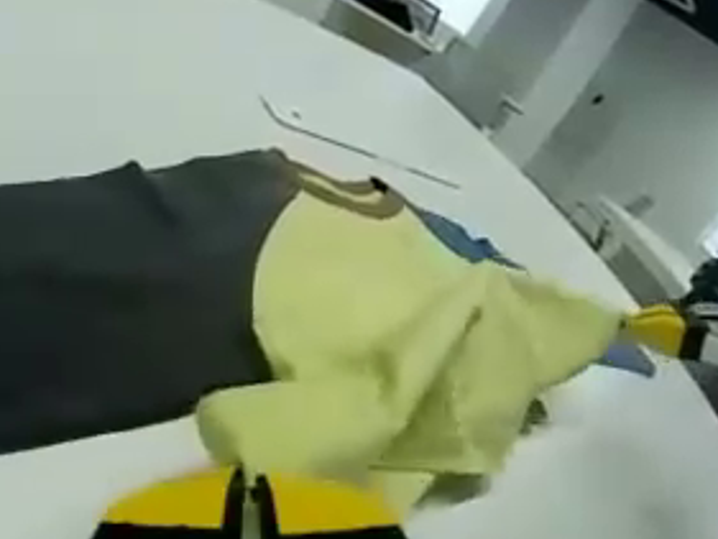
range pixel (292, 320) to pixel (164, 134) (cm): 18
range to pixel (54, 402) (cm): 16
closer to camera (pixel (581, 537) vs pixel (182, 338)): pixel (182, 338)
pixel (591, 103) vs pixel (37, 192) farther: pixel (591, 103)
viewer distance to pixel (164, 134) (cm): 35
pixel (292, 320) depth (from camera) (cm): 27
